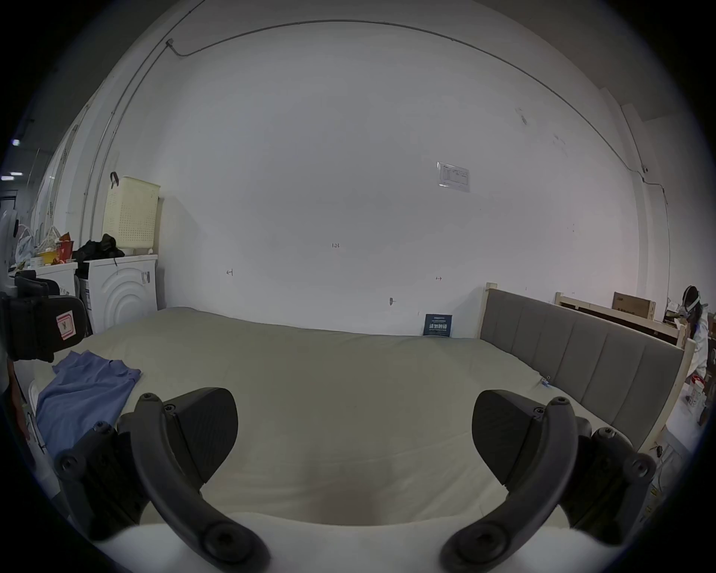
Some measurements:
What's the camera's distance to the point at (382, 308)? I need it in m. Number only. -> 1.179
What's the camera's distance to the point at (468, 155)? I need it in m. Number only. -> 1.070
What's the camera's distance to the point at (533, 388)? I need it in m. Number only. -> 0.519
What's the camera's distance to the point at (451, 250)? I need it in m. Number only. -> 1.148
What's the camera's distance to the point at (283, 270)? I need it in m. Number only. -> 1.130
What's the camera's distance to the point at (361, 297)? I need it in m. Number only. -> 1.166
